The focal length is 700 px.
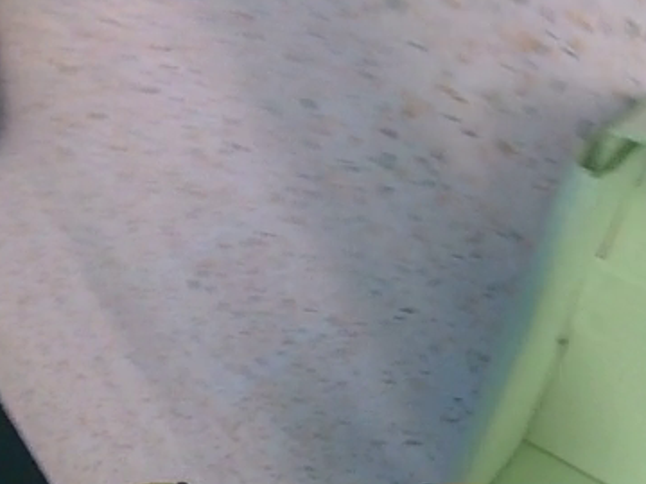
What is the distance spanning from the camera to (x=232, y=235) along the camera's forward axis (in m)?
0.237

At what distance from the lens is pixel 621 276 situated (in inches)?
6.33

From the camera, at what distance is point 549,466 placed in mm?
191

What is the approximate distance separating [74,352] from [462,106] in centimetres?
25.4

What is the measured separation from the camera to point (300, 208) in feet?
0.697

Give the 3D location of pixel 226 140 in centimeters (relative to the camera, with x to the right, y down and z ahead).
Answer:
(-3.0, -3.2, 22.0)

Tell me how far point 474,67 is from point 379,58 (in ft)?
0.084

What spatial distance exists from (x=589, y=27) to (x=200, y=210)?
14.1 cm

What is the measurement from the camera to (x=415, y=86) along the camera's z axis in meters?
0.174

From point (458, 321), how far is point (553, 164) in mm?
54

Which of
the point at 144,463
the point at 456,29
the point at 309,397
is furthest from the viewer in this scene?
the point at 144,463

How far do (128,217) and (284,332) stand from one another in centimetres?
8.0

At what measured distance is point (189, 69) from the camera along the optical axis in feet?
0.714

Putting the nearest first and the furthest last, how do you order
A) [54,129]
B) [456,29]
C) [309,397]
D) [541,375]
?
[456,29]
[541,375]
[309,397]
[54,129]

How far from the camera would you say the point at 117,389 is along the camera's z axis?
0.333 m

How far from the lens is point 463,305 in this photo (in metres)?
0.191

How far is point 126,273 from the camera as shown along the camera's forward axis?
28.6cm

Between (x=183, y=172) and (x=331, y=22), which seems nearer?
(x=331, y=22)

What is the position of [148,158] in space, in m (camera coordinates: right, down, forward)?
(-0.063, -0.030, 0.248)

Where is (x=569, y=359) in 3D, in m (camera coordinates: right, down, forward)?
(0.062, 0.030, 0.177)

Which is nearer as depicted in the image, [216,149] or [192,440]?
[216,149]

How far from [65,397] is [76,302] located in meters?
0.080
